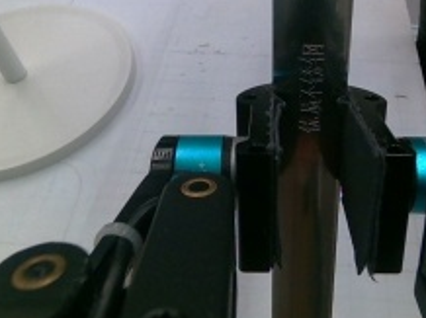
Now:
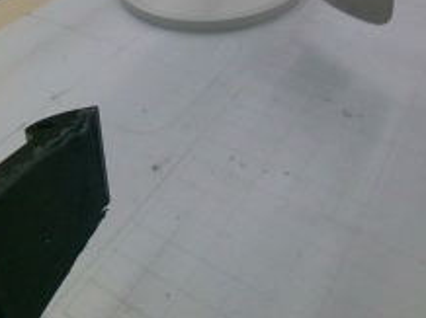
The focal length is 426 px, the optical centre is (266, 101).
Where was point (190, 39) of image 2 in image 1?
[14, 191]
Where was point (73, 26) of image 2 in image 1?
out of view
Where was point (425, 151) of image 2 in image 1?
hidden
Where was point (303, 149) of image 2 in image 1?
hidden
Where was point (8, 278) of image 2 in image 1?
on the gripper
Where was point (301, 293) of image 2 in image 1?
out of view
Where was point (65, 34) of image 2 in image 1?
out of view
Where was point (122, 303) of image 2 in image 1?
out of view
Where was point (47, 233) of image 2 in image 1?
on the gripper
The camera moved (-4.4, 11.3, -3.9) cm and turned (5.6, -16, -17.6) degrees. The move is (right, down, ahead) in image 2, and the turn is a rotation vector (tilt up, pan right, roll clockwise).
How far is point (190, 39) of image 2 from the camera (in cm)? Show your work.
Match in image 1: (14, 191)
Lens distortion: small
Without the rotation = (14, 191) rotated by (-5.6, 16, 17.6) degrees = (132, 166)
Disparity in y = 166 - 39 = 127 px
Pixels from centre = 166 - 101 = 65 px
Depth = (focal length * move down - pixels from centre * move ahead) / disparity = (426 * 11.3 - 65 * (-3.9)) / 127 = (4813.8 - (-253.5)) / 127 = 5067.3 / 127 = 39.9 cm
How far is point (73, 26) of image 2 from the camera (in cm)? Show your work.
Match in image 1: out of view, so can't triangulate
Estimated depth: about 41.8 cm
